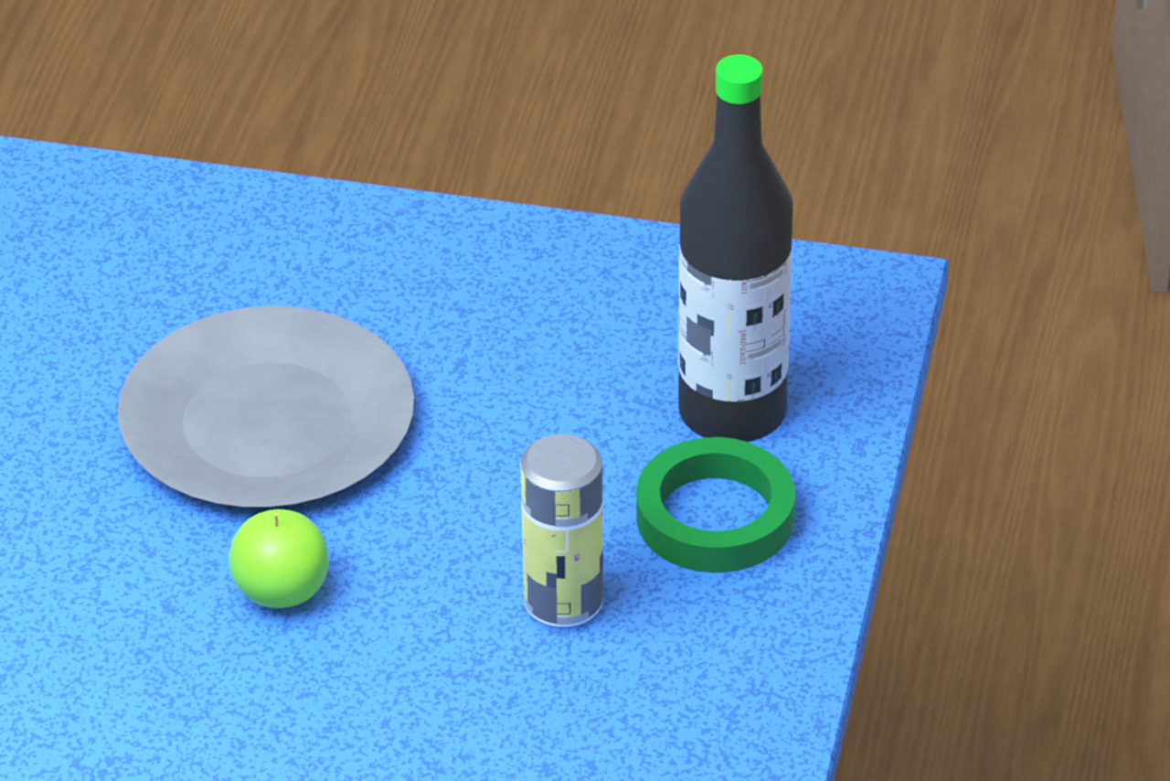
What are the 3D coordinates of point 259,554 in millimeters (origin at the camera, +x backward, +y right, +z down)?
(-3082, -215, 108)

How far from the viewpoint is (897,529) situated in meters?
4.059

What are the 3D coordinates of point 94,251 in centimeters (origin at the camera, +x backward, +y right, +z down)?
(-339.2, -35.6, -10.1)

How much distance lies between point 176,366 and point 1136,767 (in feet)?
3.246

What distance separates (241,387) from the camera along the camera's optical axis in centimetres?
327.7

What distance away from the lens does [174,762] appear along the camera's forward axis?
3020 millimetres

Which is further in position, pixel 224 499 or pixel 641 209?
pixel 641 209

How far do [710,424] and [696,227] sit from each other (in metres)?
0.173

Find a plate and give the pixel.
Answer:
(265, 406)

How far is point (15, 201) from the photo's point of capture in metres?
3.433

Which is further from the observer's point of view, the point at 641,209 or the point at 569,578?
the point at 641,209

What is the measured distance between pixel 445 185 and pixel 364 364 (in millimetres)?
1136

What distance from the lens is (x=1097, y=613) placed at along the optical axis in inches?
156.75

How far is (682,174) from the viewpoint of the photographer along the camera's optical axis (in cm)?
441.3

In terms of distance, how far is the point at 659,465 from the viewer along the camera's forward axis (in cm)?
318.6

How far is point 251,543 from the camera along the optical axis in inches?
121.54

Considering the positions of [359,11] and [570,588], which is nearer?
[570,588]

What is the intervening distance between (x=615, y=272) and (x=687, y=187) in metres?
0.247
